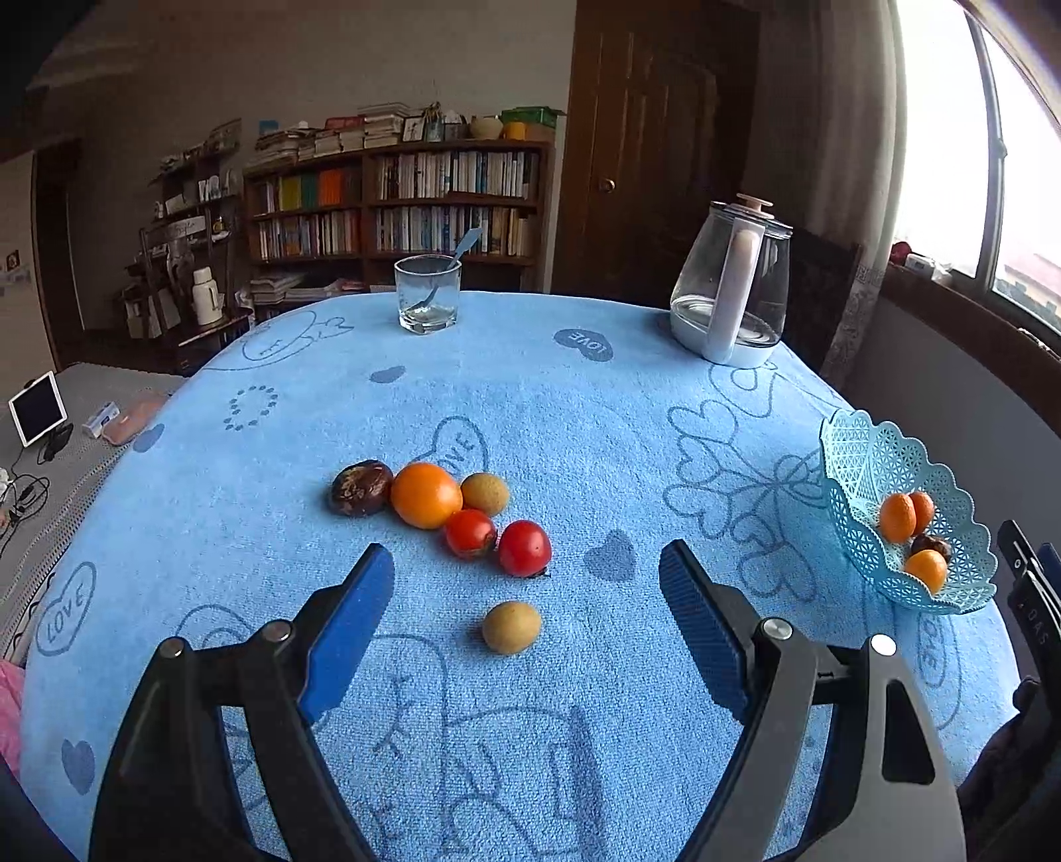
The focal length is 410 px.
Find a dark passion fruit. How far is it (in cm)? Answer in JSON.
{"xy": [361, 487], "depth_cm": 21.7}
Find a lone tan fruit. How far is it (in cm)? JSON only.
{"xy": [510, 627], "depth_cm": 16.5}
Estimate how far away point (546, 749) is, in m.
0.133
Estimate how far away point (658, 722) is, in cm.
14.4
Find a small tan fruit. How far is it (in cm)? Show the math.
Pixel: (485, 492)
Opposite edges: (460, 484), (508, 501)
Size in the image = sqrt((508 - 460)^2 + (501 - 484)^2) = 51 px
Real size ≈ 2.9 cm
Depth = focal length * real size / size in the image = 410 * 2.9 / 51 = 23.3 cm
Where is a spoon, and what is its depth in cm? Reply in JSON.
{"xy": [469, 241], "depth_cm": 37.5}
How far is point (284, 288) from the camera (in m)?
1.828
